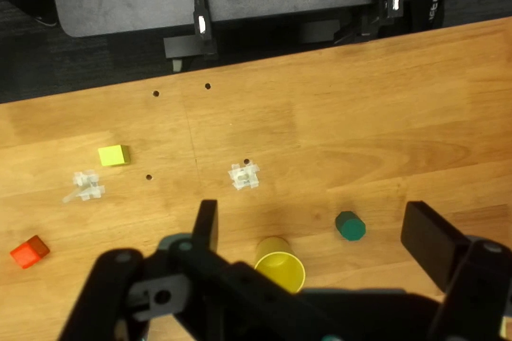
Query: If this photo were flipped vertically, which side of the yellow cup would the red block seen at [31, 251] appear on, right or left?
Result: left
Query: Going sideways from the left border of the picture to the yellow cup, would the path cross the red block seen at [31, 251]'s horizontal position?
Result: yes
